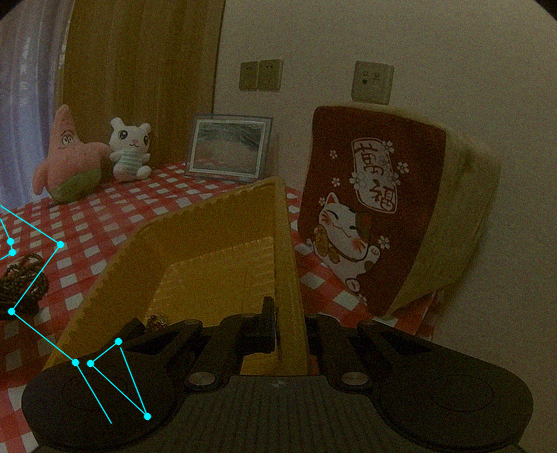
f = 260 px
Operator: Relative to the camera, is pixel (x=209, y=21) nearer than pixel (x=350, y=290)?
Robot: Nope
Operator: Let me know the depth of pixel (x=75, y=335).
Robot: 162 millimetres
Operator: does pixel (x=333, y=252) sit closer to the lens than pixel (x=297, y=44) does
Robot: Yep
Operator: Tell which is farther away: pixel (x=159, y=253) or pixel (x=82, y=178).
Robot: Pixel (x=82, y=178)
